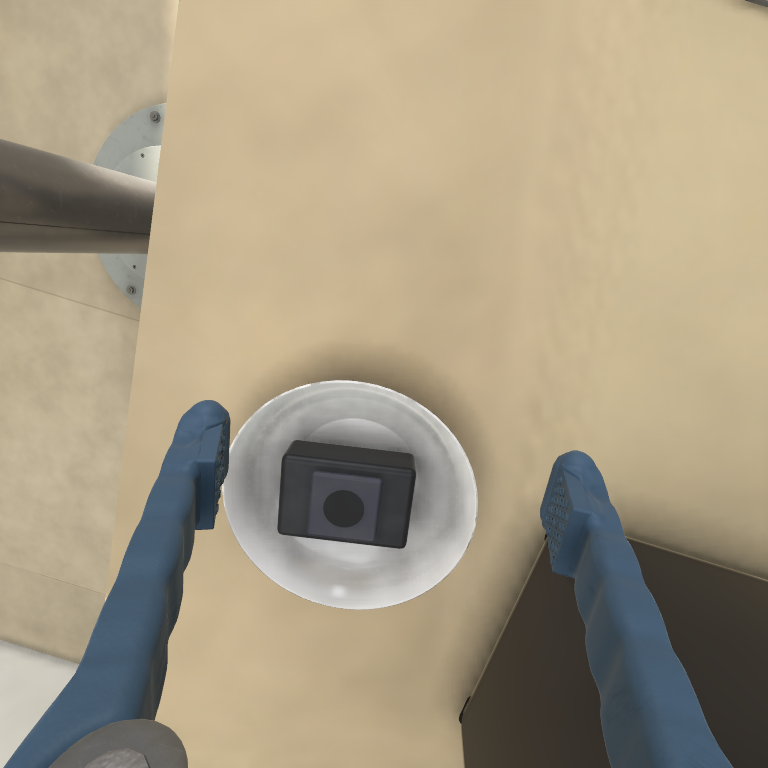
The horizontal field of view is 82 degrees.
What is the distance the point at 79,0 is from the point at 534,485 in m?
1.452

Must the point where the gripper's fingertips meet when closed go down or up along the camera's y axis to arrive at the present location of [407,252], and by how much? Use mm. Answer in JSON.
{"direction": "up", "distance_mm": 145}

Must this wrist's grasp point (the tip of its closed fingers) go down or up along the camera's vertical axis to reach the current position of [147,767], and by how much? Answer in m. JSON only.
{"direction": "down", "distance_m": 0.018}

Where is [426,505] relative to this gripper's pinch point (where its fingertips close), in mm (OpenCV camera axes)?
(39, 89, 257)

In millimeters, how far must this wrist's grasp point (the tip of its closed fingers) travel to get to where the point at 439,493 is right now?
265

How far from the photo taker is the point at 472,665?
497 millimetres

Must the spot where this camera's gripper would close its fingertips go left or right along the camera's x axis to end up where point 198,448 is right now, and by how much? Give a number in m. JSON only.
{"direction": "left", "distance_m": 0.060}

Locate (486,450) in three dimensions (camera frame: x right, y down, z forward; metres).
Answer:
(0.099, 0.064, 0.423)

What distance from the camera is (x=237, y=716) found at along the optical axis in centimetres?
55.2

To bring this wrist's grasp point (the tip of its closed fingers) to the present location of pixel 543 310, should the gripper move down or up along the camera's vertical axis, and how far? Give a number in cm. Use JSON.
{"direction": "up", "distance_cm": 9.5}

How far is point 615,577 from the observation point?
0.111m

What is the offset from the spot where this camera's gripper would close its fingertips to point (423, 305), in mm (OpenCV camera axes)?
(33, -101, 216)

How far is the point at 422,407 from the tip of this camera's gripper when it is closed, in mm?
183

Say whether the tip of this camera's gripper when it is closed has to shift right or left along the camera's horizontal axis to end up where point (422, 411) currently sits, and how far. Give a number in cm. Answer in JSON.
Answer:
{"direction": "right", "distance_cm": 3.0}

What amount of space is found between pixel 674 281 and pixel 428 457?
0.260 meters

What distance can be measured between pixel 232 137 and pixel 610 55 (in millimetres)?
301

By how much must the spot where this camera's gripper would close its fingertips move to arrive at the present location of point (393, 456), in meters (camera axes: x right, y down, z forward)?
(0.006, 0.037, 0.231)

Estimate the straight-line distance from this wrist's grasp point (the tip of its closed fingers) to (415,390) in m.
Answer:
0.241

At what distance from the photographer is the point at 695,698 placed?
80mm

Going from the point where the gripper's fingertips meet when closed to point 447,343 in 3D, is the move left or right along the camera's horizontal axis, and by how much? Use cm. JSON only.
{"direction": "right", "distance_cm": 5.5}
